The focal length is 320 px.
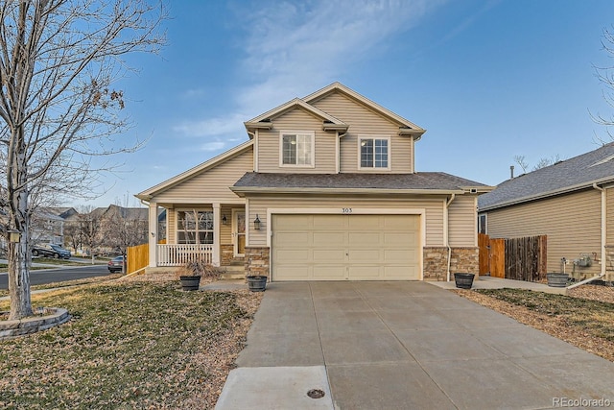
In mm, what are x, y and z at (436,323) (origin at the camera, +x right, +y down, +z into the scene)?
(2569, 2332, 6328)

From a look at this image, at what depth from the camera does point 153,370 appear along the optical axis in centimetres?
412

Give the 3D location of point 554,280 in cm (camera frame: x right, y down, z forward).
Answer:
(796, 244, 1031)

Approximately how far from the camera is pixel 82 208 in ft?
153

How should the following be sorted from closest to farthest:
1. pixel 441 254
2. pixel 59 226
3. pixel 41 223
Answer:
pixel 441 254 → pixel 41 223 → pixel 59 226

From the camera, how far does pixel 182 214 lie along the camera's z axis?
14805 mm

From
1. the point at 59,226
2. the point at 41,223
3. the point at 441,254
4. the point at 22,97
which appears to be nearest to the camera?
the point at 22,97

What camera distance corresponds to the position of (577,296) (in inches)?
349

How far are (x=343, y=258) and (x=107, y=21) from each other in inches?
343

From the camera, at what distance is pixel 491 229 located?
16.6 metres

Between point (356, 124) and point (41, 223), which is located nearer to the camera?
point (356, 124)

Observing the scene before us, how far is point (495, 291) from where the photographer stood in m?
9.38

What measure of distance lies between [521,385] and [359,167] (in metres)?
9.54

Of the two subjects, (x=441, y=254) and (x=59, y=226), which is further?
(x=59, y=226)

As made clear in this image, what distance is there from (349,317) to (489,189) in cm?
751

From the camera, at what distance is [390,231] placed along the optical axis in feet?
35.9

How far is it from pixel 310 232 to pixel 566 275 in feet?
27.2

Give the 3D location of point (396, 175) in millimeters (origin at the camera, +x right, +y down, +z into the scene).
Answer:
(3497, -1160, 12484)

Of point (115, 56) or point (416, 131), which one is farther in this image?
point (416, 131)

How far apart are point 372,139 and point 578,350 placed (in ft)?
31.0

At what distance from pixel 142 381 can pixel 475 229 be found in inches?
432

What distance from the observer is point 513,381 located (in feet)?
13.0

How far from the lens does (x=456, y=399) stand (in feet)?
11.6
